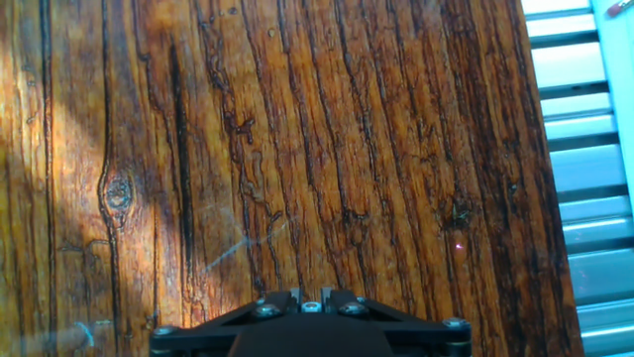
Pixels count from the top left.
> Estimate the camera's range to the point at (166, 150).
Options: 145.9 cm | 32.6 cm | 308.8 cm | 69.0 cm
32.6 cm
> How far away from the viewer does the point at (325, 178) sit?
Options: 46.9 cm | 32.9 cm
32.9 cm
> What's the spatial distance between the point at (613, 43) and the point at (325, 178)?
Options: 113.2 cm | 24.3 cm | 11.3 cm | 52.5 cm
24.3 cm
